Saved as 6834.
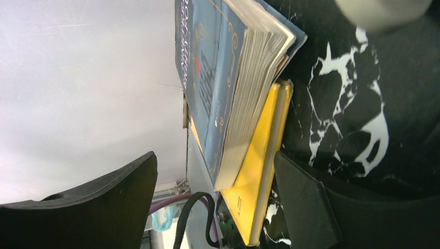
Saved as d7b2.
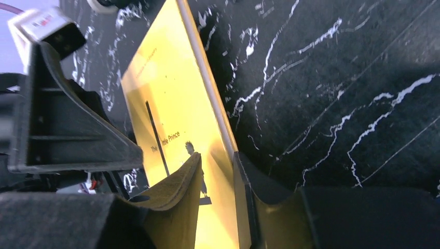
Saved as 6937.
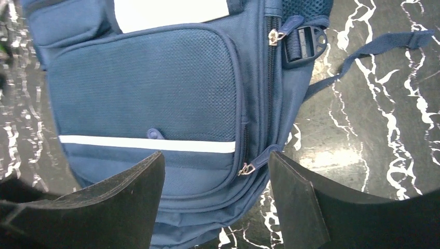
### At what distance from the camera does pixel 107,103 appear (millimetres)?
230 millimetres

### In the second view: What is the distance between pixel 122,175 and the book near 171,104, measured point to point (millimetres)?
215 millimetres

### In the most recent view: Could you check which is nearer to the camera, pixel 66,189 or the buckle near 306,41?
the buckle near 306,41

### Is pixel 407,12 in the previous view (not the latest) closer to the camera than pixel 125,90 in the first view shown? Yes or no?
yes

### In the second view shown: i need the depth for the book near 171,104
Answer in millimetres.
191 millimetres

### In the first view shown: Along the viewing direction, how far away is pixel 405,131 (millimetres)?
78 millimetres

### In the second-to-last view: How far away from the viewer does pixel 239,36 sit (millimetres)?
166 millimetres

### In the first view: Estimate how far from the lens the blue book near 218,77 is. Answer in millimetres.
151 millimetres

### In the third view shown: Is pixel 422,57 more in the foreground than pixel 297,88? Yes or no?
no

